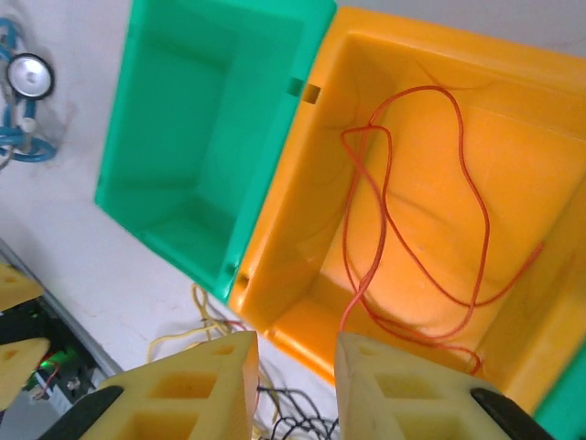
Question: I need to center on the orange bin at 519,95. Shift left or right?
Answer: Easy: right.

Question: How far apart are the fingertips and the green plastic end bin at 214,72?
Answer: My estimate: 8in.

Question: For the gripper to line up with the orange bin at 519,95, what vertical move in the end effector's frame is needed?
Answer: Nudge it 2in up.

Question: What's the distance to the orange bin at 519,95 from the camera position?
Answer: The camera is 5in from the orange bin at 519,95.

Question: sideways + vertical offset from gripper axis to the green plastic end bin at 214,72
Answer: To center the green plastic end bin at 214,72 on the tool axis, the gripper moves 2in left and 2in up.

